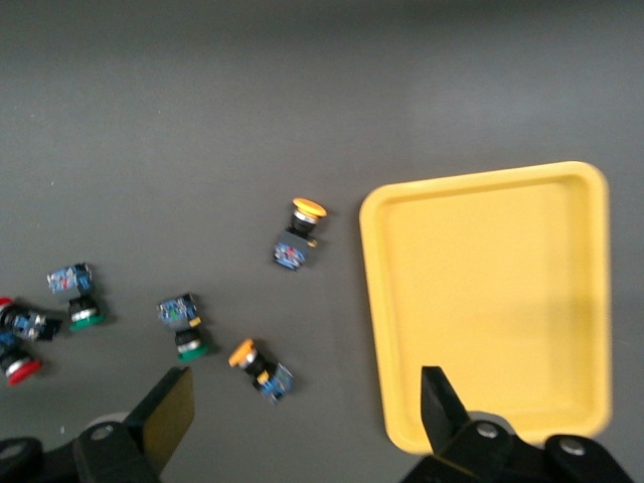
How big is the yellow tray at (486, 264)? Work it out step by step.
Actual size ≈ 26.8 cm
Edge pixels: (373, 324), (609, 294)
Size in pixels = √((609 - 373)² + (324 - 294)²) = 238 px
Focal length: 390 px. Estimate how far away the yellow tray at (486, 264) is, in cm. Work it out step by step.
Distance = focal length × actual size / size in pixels = 390 × 26.8 / 238 = 43.9 cm
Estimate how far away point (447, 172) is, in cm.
45.1
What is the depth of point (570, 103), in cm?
42.9
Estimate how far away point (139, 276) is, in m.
0.497
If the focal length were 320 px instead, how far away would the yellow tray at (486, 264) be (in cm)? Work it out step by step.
Distance = focal length × actual size / size in pixels = 320 × 26.8 / 238 = 36.0 cm
